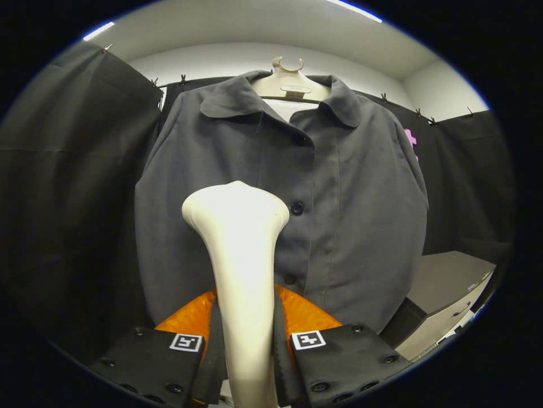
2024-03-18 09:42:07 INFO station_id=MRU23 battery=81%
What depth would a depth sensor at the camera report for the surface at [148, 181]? 199 mm
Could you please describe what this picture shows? A gripper with orange-padded fingers holds a cream-white tool with a wide head in front of a dark grey garment on a hanger, with black curtains around it.
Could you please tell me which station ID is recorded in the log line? The station ID recorded is MRU23.
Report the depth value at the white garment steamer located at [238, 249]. 113 mm
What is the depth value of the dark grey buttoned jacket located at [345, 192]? 235 mm
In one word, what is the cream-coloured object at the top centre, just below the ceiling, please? Hanger
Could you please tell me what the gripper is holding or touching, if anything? The gripper is holding a cream-white tool with a wide, rounded head, which looks like a garment steamer.
